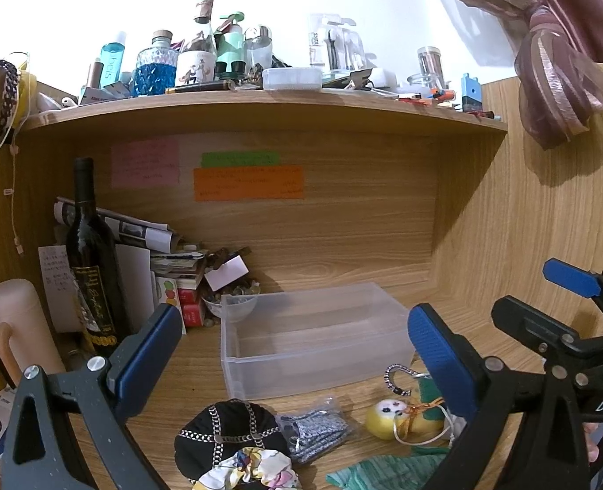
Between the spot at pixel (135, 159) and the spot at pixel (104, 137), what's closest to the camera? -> spot at pixel (104, 137)
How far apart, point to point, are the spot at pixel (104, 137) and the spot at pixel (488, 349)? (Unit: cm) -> 74.9
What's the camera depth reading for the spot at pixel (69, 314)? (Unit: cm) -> 30.8
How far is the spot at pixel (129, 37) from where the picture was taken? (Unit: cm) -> 36.0
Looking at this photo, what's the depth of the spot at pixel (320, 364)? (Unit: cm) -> 28.8
